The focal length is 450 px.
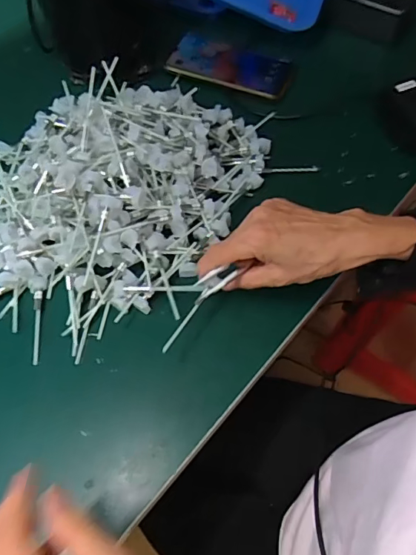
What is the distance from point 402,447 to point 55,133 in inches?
18.52

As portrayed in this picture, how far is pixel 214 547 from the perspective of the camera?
51.6 centimetres

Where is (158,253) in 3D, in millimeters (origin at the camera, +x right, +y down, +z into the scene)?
(-49, -22, 453)

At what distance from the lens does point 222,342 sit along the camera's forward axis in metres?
0.438

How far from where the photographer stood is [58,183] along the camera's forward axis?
18.28 inches

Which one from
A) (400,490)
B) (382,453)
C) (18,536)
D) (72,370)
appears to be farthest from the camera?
(72,370)

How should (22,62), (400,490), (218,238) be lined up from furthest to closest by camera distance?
(22,62) → (218,238) → (400,490)

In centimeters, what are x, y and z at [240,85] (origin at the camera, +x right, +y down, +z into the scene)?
(4.3, -24.9, 61.4)

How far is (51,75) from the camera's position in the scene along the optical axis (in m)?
0.716

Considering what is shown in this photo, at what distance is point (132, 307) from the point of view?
1.458 ft

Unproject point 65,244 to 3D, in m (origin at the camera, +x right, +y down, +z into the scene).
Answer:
(-0.141, -0.031, 0.457)

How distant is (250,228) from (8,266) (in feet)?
0.775

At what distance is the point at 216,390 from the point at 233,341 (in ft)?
0.174

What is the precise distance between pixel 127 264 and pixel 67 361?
0.111 m

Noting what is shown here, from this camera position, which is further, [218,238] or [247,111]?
[247,111]

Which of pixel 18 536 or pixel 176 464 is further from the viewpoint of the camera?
pixel 176 464

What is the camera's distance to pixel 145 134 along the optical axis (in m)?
0.491

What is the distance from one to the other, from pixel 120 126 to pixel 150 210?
0.326 feet

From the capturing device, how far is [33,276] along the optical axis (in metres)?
0.451

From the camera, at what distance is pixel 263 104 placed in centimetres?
61.2

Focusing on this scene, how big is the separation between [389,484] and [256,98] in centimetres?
49.6

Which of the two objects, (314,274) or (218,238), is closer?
(314,274)

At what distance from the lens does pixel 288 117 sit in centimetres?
58.8
